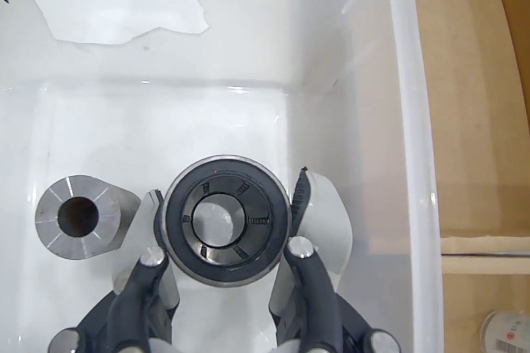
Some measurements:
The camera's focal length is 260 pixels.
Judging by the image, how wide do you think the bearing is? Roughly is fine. Approx. 5 centimeters
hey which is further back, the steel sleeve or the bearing The steel sleeve
